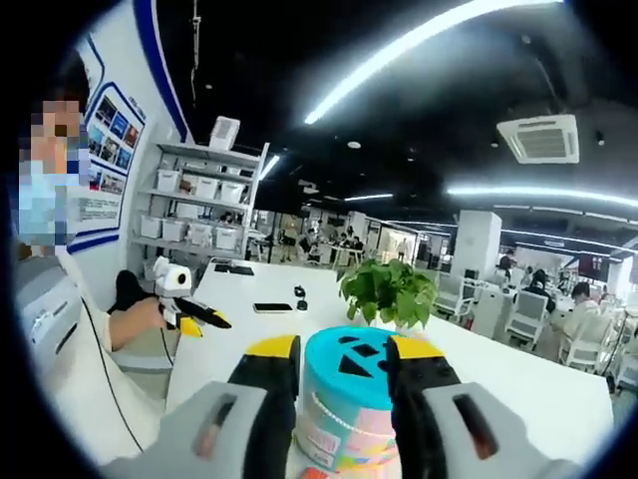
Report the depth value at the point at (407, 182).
That's 439.3 centimeters.
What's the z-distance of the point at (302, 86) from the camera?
201.1 centimeters or so.
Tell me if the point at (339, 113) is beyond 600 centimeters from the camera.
No.
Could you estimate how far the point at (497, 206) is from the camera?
It's roughly 411.2 centimeters from the lens.
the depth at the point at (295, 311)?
86.6 centimeters.
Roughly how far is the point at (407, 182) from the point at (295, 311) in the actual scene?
Straight line: 429.3 centimeters.
